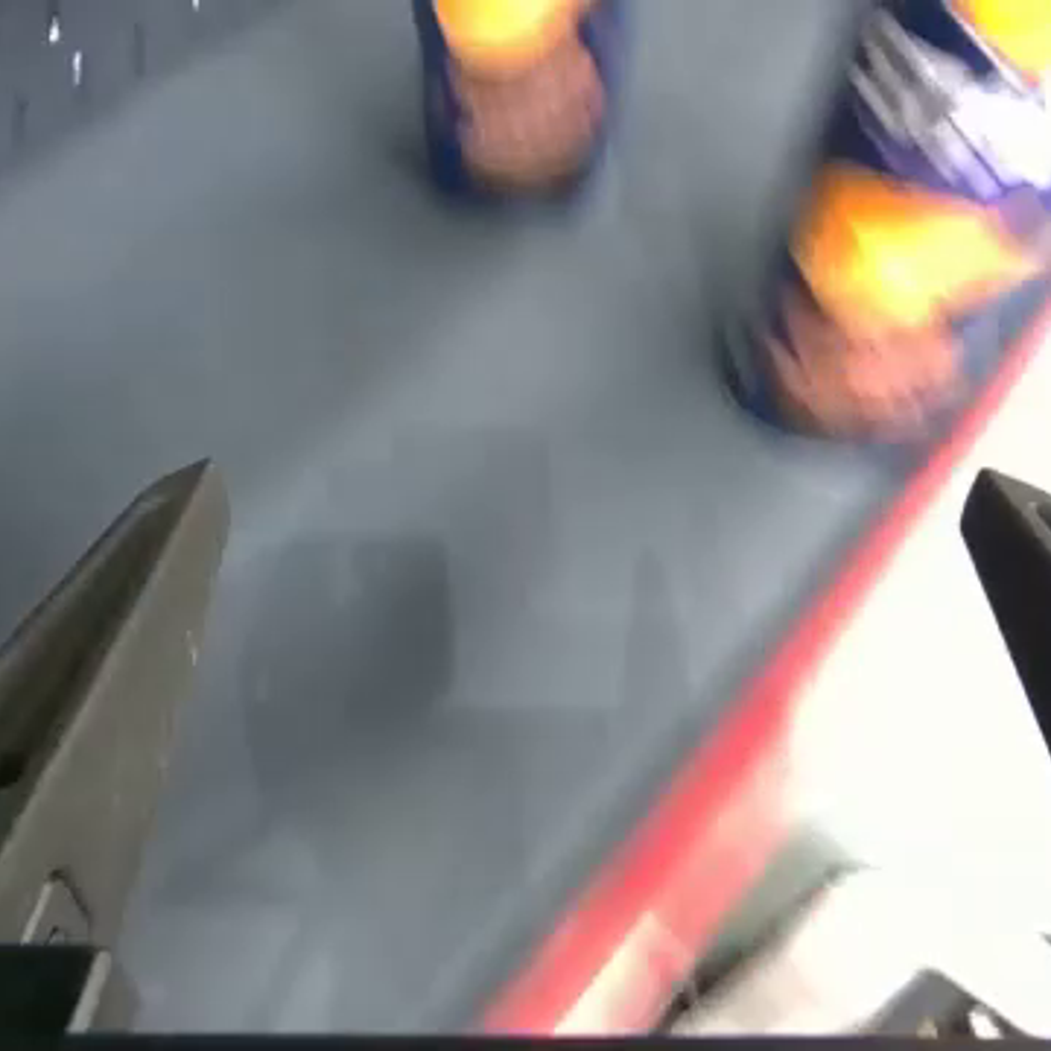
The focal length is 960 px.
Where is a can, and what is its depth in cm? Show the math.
Location: (521, 56)
Endpoints: (424, 100), (614, 100)
Apparent size = 614 - 424 = 190 px
Real size ≈ 5.9 cm
Depth = focal length * real size / apparent size = 960 * 5.9 / 190 = 29.8 cm
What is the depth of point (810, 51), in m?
0.364
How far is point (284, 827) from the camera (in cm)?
23.5
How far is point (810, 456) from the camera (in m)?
0.284
